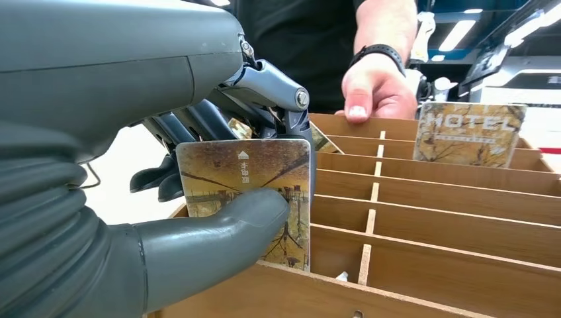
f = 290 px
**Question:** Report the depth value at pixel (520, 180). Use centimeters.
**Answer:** 14.3 cm

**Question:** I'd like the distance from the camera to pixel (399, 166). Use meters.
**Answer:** 0.157 m

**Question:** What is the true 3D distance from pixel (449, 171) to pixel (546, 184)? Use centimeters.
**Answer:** 4.4 cm

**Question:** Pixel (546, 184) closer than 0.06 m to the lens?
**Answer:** nope

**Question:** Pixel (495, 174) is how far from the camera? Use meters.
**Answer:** 0.146 m

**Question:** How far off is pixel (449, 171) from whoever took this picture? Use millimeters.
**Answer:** 151 mm

